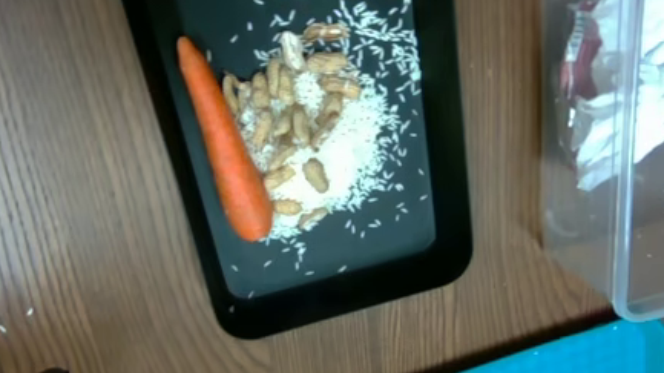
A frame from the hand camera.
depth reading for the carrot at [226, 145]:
12.3 inches.
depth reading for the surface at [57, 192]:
12.5 inches.
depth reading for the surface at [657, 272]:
15.1 inches.
